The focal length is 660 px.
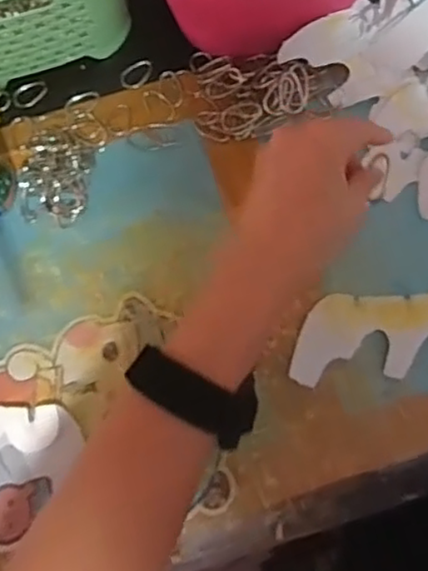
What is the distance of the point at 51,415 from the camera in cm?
47.5

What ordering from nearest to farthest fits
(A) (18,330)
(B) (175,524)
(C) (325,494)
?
(B) (175,524) < (C) (325,494) < (A) (18,330)

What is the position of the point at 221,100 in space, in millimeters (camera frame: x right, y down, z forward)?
(6, -147, 510)

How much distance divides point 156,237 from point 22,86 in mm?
177

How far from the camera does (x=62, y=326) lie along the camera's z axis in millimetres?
493

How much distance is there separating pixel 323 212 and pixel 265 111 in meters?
0.16

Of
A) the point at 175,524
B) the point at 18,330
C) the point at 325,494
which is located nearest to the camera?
the point at 175,524

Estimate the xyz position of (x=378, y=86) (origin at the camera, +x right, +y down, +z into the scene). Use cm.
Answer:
(12.9, -15.5, 48.9)

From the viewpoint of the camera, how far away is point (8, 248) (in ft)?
1.68

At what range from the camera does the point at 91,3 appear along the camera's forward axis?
1.519ft

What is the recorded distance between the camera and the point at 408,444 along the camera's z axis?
449 mm

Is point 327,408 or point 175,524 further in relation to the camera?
point 327,408

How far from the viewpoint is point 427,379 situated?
0.45m

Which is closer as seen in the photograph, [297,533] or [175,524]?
[175,524]

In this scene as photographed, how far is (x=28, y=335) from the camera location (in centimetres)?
49.5

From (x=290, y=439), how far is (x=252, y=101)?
0.800 feet

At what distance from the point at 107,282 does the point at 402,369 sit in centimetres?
21.5

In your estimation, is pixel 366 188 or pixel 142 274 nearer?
pixel 366 188

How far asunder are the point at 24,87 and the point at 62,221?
0.12 m

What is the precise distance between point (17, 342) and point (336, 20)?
32.7cm

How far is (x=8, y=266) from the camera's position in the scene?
50.9 cm

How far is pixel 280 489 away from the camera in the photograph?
0.45 meters

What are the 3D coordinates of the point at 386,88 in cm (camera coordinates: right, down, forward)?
(13.5, -15.3, 48.9)
